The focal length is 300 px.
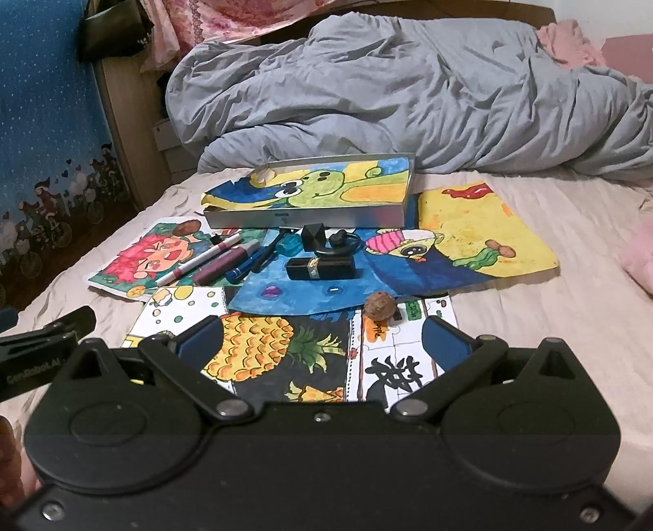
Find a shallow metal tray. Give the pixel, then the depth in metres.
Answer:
(310,219), 0.441 metres

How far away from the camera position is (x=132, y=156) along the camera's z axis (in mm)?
1115

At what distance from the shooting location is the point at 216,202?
0.521m

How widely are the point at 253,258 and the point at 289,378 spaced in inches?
7.79

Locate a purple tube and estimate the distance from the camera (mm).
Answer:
(227, 262), 398 mm

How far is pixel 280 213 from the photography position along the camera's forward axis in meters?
0.453

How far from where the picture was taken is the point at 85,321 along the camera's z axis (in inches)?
5.89

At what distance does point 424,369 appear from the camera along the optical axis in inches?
8.51

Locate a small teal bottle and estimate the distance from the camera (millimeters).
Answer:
(291, 245), 411 millimeters

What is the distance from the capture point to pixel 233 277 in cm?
37.1

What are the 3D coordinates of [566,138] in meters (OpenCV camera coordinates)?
(0.435, -0.200, 0.394)

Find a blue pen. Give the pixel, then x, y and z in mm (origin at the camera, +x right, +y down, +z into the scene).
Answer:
(249,264), at (-100, 19, 391)

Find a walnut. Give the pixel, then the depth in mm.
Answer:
[380, 305], 259 mm

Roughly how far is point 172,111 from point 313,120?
542 millimetres

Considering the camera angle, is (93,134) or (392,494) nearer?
(392,494)

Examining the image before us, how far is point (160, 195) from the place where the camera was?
129.9 centimetres

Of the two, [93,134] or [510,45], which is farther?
[93,134]

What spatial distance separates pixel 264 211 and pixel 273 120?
0.391 m

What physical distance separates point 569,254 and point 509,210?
0.121m

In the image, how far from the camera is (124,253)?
493 mm

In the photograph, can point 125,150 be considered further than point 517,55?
Yes

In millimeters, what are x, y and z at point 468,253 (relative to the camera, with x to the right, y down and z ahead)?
(162, 4, 322)

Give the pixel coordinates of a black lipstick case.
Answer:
[320, 268]
